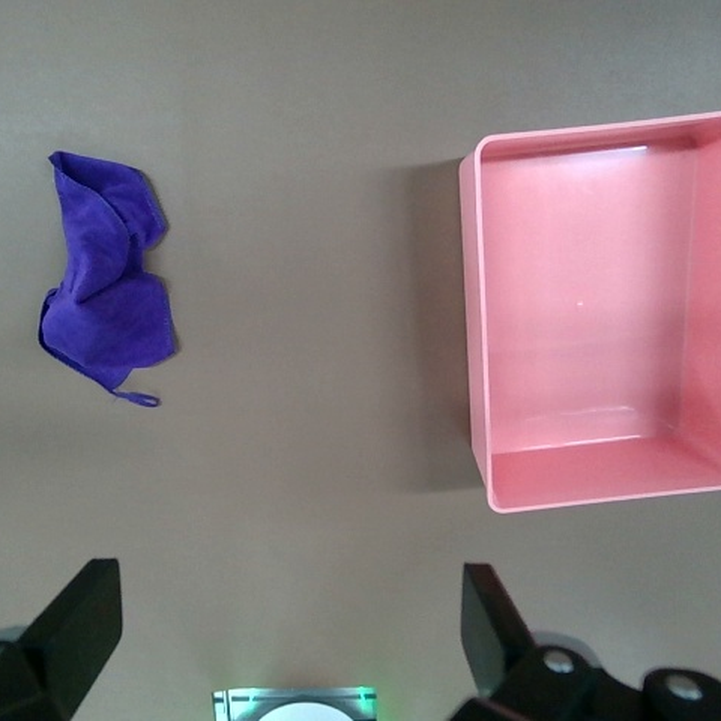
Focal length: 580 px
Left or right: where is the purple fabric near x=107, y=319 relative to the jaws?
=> Looks like left.
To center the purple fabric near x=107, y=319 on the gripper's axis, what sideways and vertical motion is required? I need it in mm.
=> Go 186 mm left and 58 mm up.
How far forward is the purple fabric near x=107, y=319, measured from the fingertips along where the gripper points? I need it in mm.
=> The purple fabric near x=107, y=319 is 356 mm ahead.
